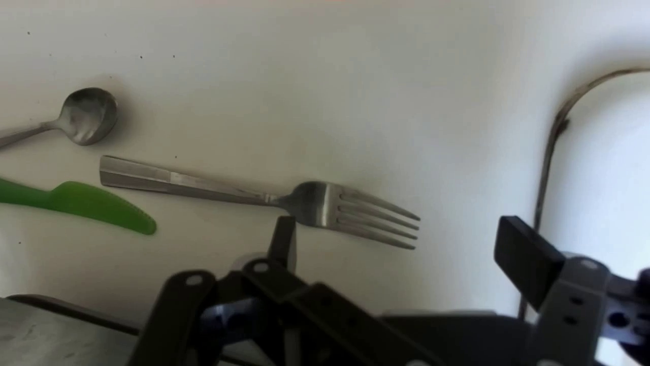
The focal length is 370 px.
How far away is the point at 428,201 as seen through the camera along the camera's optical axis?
0.194 meters

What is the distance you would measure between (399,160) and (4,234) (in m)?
0.292

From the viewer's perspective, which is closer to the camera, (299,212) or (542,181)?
(542,181)

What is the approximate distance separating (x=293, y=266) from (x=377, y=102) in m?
0.100

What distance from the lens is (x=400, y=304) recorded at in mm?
206

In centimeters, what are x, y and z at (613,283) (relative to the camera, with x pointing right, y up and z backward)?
(8.6, -3.0, -11.3)

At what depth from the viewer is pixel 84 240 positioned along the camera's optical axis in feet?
0.844

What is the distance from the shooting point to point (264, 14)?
0.664 feet

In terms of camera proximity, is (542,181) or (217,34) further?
(217,34)

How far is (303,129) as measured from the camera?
20.6 centimetres

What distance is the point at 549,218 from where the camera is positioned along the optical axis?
0.175 meters

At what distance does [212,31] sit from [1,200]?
201 mm

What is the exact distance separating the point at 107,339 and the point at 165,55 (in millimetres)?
156

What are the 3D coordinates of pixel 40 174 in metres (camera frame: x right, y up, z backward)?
(-0.198, 0.008, -0.257)

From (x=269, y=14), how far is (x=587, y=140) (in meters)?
0.166

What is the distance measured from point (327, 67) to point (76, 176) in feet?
0.605

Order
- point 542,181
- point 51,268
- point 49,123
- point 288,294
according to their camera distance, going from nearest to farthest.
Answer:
point 288,294 → point 542,181 → point 49,123 → point 51,268

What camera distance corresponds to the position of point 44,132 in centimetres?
25.1

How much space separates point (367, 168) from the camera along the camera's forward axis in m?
0.200

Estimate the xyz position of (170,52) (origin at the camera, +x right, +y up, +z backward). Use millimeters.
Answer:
(-92, 78, -219)

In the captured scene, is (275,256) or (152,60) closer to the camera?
(275,256)

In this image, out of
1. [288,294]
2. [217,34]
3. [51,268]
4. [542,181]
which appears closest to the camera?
[288,294]

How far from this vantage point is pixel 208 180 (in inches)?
8.84
